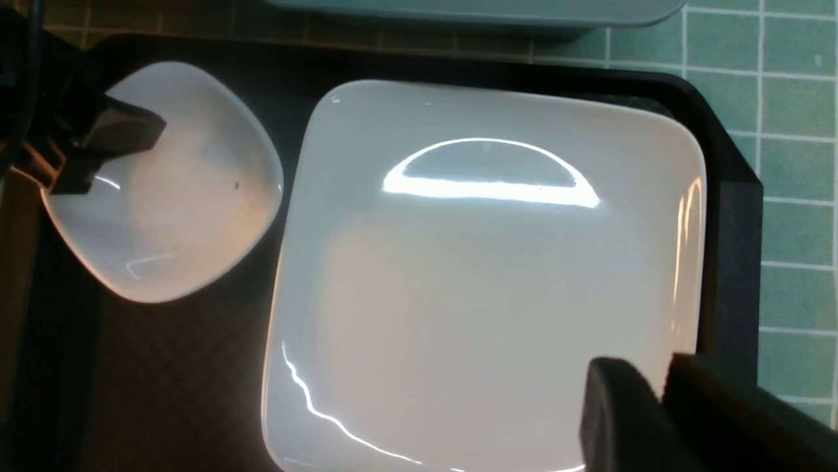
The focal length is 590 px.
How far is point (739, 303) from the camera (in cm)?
33.0
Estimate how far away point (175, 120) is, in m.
0.363
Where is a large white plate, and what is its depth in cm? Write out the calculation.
Pixel: (490, 257)
Edges: (278, 271), (698, 307)
Apparent size = sqrt((698 - 278)^2 + (307 - 271)^2) = 422 px
True size ≈ 24.2 cm
Depth = focal length * true size / apparent size = 590 * 24.2 / 422 = 33.8 cm
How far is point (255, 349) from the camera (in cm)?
35.3
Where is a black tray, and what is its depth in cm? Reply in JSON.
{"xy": [132, 398], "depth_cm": 35.2}
